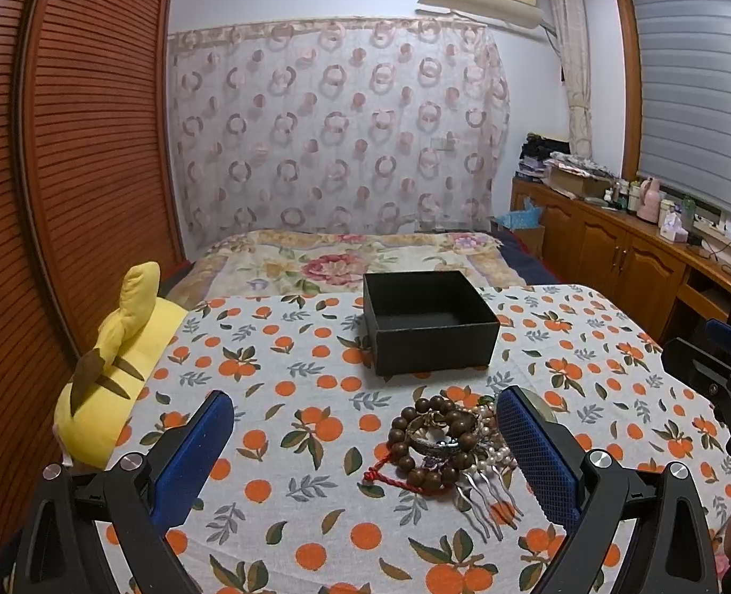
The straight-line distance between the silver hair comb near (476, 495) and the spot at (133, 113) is 128.1 centimetres.
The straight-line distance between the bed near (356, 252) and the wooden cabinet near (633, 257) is 131.7 centimetres.
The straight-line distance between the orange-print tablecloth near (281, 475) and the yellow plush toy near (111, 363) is 42.7 centimetres.
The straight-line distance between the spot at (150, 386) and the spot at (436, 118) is 219.6 centimetres.
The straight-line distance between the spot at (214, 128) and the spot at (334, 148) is 82.5 centimetres.
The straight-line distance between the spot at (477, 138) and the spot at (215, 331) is 217.8 centimetres.
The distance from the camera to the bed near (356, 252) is 138.6 centimetres.
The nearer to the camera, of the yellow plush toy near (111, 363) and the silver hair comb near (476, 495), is the silver hair comb.
